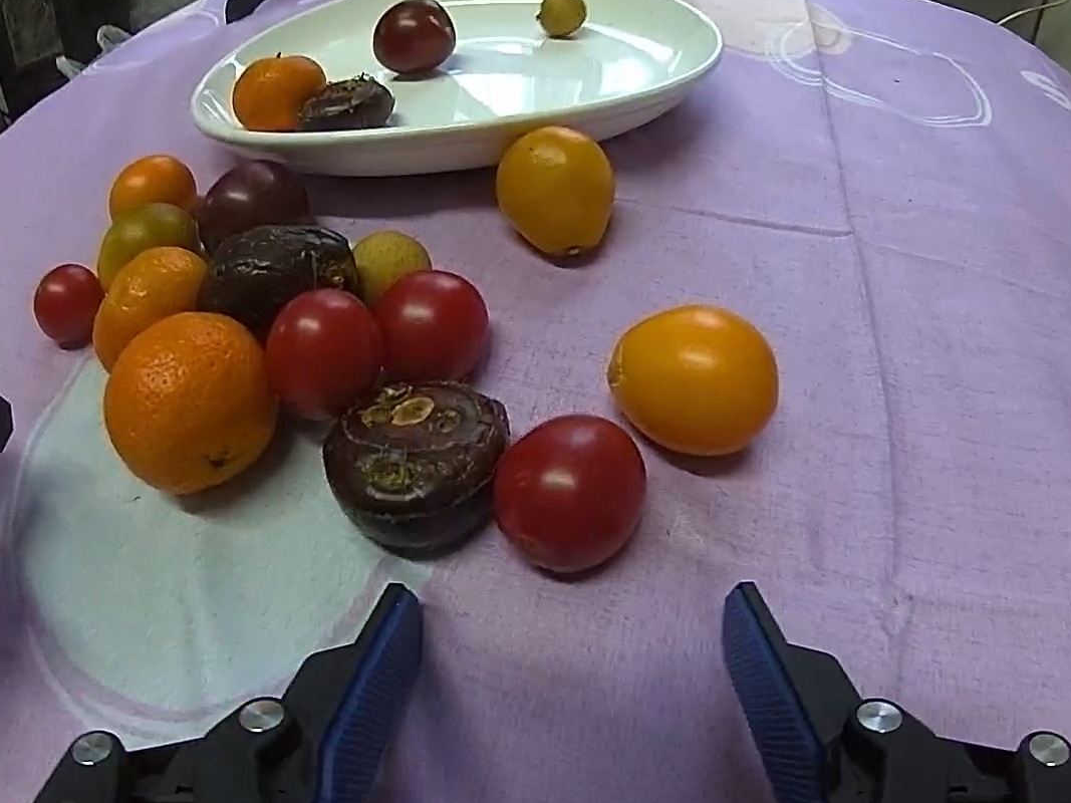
Please estimate how far the dark red round fruit at pixel (415, 35) lies from the purple tablecloth at pixel (920, 355).

26.5 cm

Judging by the image, how wide do you think the red tomato at pixel (567, 492) is?

3.1 cm

Of the white oval plate at pixel (469, 141) and the red tomato at pixel (567, 492), which sits deeper in the scene?

the white oval plate

